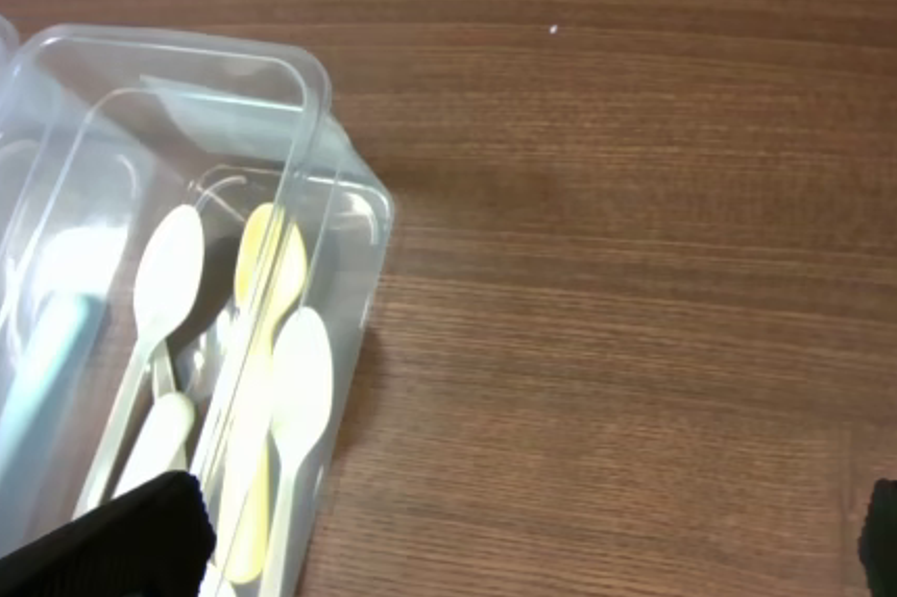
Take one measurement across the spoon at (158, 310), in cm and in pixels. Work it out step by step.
True size ≈ 12.3 cm
Edge pixels: (112, 474), (189, 205)
Size in the image = √((189 − 112)² + (474 − 205)²) = 280 px
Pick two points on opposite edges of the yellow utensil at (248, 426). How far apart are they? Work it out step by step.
True size ≈ 13.9 cm
Edge pixels: (226, 576), (277, 231)
Size in the image = √((277 − 226)² + (576 − 231)²) = 349 px
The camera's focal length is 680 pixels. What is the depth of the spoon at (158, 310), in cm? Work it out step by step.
Depth = focal length × true size / size in the image = 680 × 12.3 / 280 = 29.9 cm
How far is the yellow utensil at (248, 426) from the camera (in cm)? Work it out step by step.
Depth = focal length × true size / size in the image = 680 × 13.9 / 349 = 27.1 cm
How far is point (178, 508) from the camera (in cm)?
8.7
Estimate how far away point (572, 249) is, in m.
0.296
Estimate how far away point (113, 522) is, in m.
0.075
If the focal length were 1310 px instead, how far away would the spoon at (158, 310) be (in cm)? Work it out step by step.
Depth = focal length × true size / size in the image = 1310 × 12.3 / 280 = 57.5 cm
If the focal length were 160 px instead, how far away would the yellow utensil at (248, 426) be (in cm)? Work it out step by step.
Depth = focal length × true size / size in the image = 160 × 13.9 / 349 = 6.4 cm
